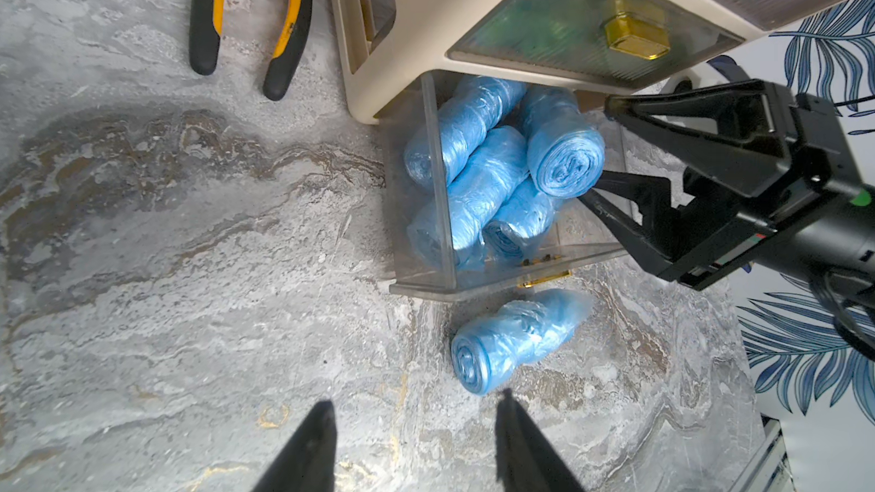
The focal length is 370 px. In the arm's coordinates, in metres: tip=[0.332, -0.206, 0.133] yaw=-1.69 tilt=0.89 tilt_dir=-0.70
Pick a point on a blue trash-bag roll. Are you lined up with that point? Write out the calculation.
Blue trash-bag roll: pixel (506, 339)
Going straight down, the gripper lands at: (291, 367)
Error right in the image ≈ 0.124 m
Error up in the image ≈ 0.010 m
Image right, in the arm's axes = (cos(yaw), sin(yaw)) = (cos(-1.69), sin(-1.69)) = (-0.119, -0.993)
Image up, in the arm's axes = (-sin(yaw), cos(yaw)) = (0.993, -0.119)
Move = error right · image right + error up · image up = 0.124 · (-0.119, -0.993) + 0.010 · (0.993, -0.119) = (-0.005, -0.124) m
Goal = tip + move = (0.332, -0.206) + (-0.005, -0.124) = (0.327, -0.330) m
Length of the move = √((-0.005)² + (-0.124)²) = 0.124 m
Lined up (within 0.02 m)? 0.124 ≥ 0.02, so no
